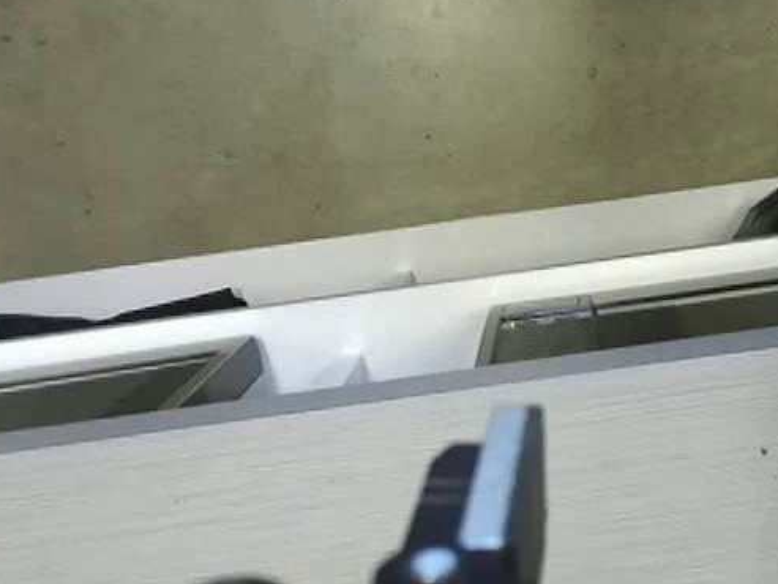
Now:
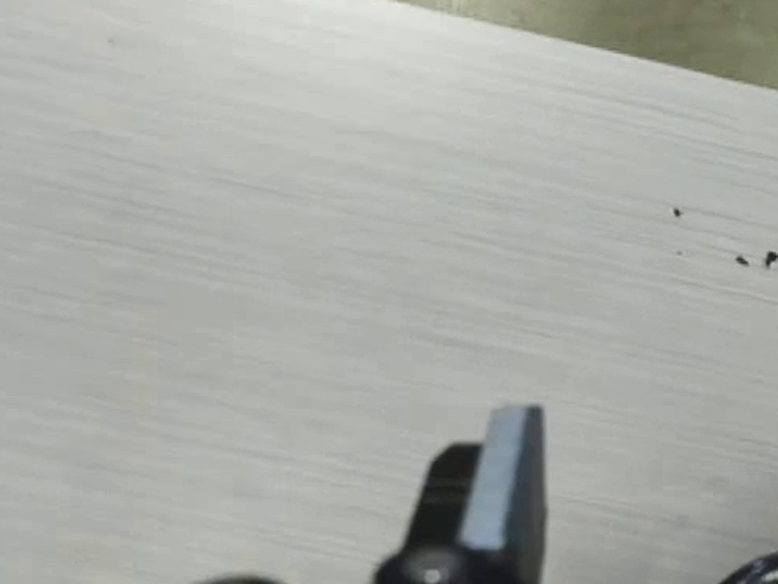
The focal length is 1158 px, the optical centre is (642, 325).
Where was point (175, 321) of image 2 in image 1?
out of view
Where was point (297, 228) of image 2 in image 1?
hidden
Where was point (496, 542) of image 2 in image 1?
on the gripper
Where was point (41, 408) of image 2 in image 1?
out of view
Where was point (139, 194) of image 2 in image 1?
hidden
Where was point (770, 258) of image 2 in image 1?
out of view
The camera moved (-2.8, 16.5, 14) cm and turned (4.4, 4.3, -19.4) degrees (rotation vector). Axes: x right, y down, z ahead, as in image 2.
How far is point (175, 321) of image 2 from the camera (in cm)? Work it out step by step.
Same point in image 1: out of view, so can't triangulate
Depth by eye ≈ 45.2 cm
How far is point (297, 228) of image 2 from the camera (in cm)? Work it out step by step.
Same point in image 1: hidden, so can't triangulate
Depth by eye ≈ 44.9 cm
